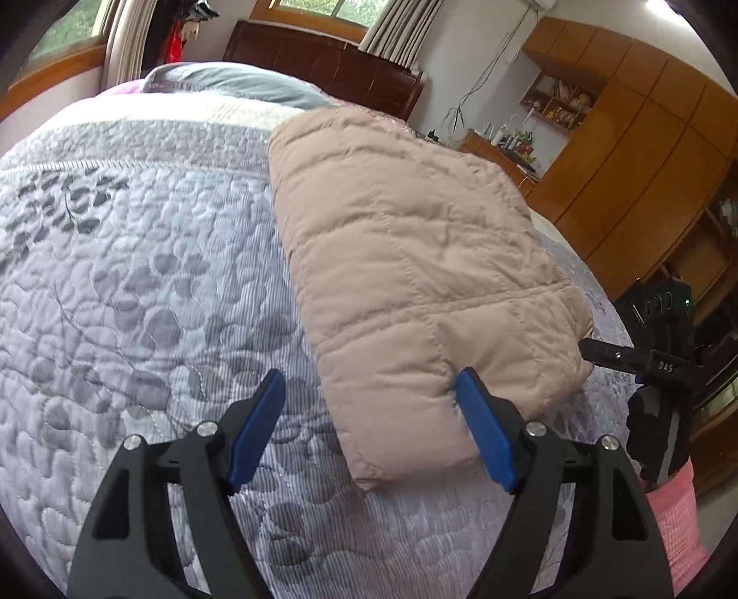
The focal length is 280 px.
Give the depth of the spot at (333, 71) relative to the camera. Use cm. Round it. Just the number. 179
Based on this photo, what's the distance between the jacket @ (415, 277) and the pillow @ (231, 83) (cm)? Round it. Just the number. 87
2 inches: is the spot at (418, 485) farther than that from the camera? Yes
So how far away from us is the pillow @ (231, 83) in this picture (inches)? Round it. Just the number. 22
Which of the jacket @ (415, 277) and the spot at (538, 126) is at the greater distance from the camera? spot at (538, 126)
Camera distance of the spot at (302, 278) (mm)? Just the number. 138
